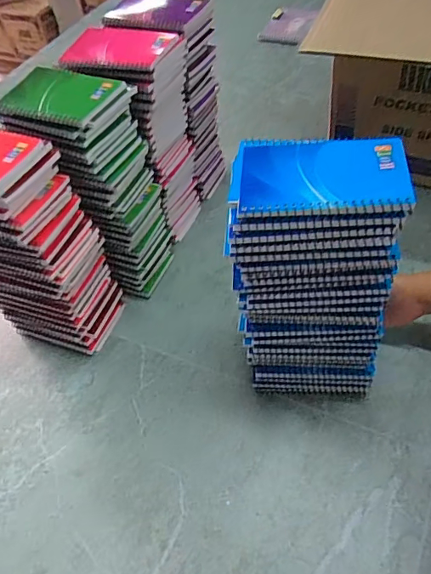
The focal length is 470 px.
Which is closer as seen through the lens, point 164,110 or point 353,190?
point 353,190

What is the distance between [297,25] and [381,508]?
122.1 centimetres

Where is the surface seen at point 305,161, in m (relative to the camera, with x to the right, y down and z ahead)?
(0.075, -0.104, 0.395)

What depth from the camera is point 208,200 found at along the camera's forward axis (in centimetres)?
83.3

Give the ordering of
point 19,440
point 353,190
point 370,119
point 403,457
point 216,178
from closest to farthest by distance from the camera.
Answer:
point 353,190, point 403,457, point 19,440, point 370,119, point 216,178

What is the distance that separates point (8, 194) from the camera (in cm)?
44.9

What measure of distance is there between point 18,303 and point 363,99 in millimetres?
580

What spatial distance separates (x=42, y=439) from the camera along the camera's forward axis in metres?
0.578

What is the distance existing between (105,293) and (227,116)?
1.798ft

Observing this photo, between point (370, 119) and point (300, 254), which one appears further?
point (370, 119)

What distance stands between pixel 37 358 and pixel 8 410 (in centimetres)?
7.8

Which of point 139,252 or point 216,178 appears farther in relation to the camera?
point 216,178

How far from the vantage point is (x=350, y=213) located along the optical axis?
363 mm

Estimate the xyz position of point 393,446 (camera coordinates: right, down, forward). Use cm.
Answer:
(19.7, 17.6, 52.8)

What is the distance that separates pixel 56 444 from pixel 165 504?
0.156 metres

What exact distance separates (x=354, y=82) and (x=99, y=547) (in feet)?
2.287

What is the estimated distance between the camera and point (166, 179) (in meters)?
0.688

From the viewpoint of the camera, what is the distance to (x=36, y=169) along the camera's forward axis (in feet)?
1.536

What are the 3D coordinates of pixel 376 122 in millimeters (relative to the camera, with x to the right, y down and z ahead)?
(250, -256, 739)

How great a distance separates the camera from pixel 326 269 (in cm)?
41.2

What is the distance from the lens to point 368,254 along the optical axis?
39.1 cm

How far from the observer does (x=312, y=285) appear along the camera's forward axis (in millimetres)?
433

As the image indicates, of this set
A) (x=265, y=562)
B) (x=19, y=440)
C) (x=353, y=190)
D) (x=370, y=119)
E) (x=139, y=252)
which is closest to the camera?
(x=353, y=190)
